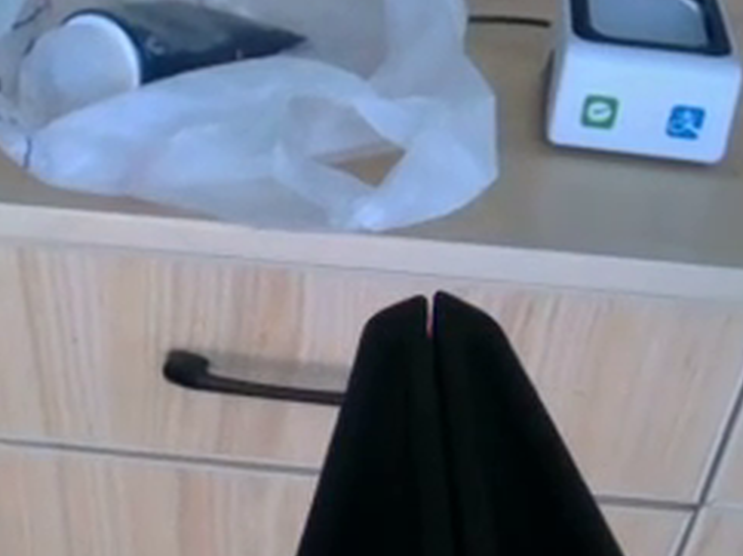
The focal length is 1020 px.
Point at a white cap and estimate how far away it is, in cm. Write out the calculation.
Location: (84, 62)
Opposite edges: (22, 82), (129, 44)
Size in pixels = √((129 - 22)² + (82 - 44)²) = 114 px
Physical size ≈ 5.6 cm
Depth = focal length · physical size / size in pixels = 1020 · 5.6 / 114 = 50.1 cm
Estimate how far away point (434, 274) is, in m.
0.474
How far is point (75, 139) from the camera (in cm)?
44.2
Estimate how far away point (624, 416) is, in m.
0.525
